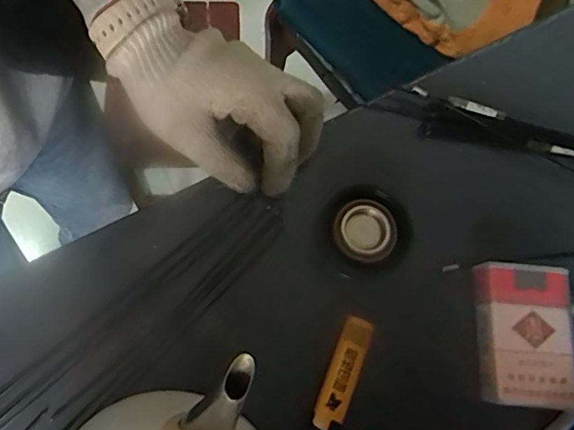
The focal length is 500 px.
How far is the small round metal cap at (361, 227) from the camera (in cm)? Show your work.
Edges: (332, 230), (397, 230)
Physical span ≈ 4.5 cm
Span in pixels = 397 - 332 = 65 px
Depth = focal length · physical span / span in pixels = 500 · 4.5 / 65 = 34.6 cm
